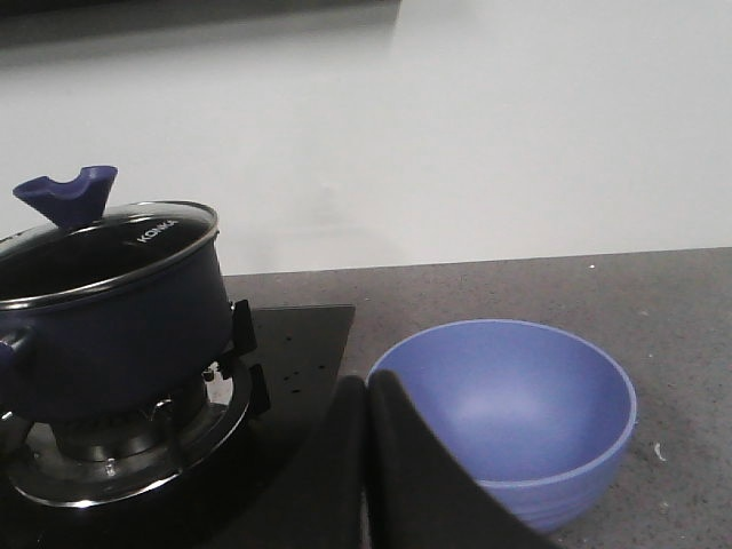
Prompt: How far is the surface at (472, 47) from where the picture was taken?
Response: approximately 573 millimetres

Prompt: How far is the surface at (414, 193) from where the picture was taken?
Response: approximately 637 millimetres

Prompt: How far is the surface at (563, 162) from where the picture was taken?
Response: approximately 618 millimetres

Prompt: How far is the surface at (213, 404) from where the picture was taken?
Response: approximately 438 millimetres

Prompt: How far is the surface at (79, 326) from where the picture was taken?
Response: approximately 312 millimetres

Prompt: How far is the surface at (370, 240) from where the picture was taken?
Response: approximately 663 millimetres

